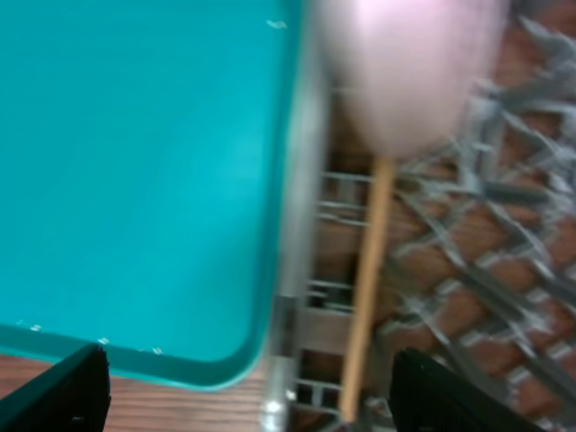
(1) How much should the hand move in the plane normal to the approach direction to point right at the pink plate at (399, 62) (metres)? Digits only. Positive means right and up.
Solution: [0.039, 0.066]
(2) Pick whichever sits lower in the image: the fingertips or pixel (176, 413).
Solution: pixel (176, 413)
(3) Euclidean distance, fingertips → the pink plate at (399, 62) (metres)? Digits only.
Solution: 0.087
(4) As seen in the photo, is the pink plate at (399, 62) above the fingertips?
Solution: yes
